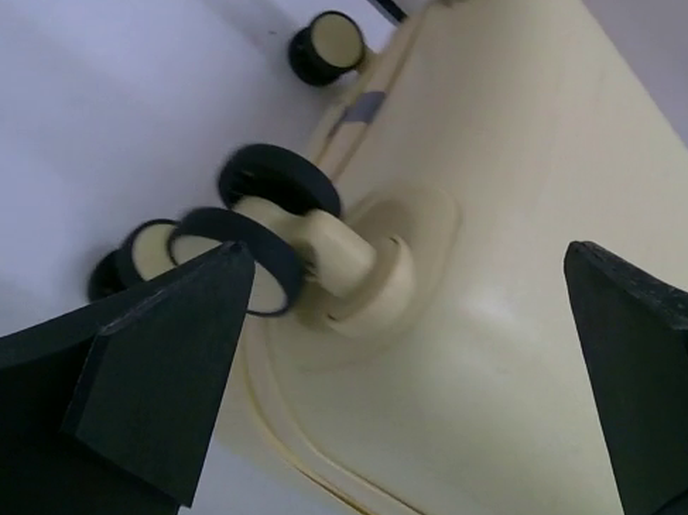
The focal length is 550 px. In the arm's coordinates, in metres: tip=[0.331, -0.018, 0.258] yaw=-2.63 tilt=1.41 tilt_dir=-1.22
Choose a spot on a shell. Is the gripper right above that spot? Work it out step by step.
Shell: at (537, 212)
Going straight down, the gripper lands at: (110, 361)
Gap right in the picture ≈ 0.110 m
Gap up in the picture ≈ 0.054 m
Picture right, in the arm's axes = (cos(yaw), sin(yaw)) = (cos(-2.63), sin(-2.63)) = (-0.872, -0.490)
Picture up, in the arm's axes = (-sin(yaw), cos(yaw)) = (0.490, -0.872)
Move = gap right * picture right + gap up * picture up = 0.110 * (-0.872, -0.490) + 0.054 * (0.490, -0.872) = (-0.069, -0.101) m
New position = tip + move = (0.331, -0.018) + (-0.069, -0.101) = (0.262, -0.119) m
Length of the move = sqrt((-0.069)^2 + (-0.101)^2) = 0.122 m
Lined up (within 0.02 m)? 0.122 >= 0.02, so no
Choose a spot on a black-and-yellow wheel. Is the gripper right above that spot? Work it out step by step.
Black-and-yellow wheel: at (276, 205)
Going straight down, the gripper lands at: (110, 361)
Gap right in the picture ≈ 0.003 m
Gap up in the picture ≈ 0.042 m
Picture right, in the arm's axes = (cos(yaw), sin(yaw)) = (cos(-2.63), sin(-2.63)) = (-0.872, -0.490)
Picture up, in the arm's axes = (-sin(yaw), cos(yaw)) = (0.490, -0.872)
Move = gap right * picture right + gap up * picture up = 0.003 * (-0.872, -0.490) + 0.042 * (0.490, -0.872) = (0.018, -0.038) m
New position = tip + move = (0.331, -0.018) + (0.018, -0.038) = (0.349, -0.056) m
Length of the move = sqrt(0.018^2 + (-0.038)^2) = 0.042 m
Lined up (within 0.02 m)? 0.042 >= 0.02, so no
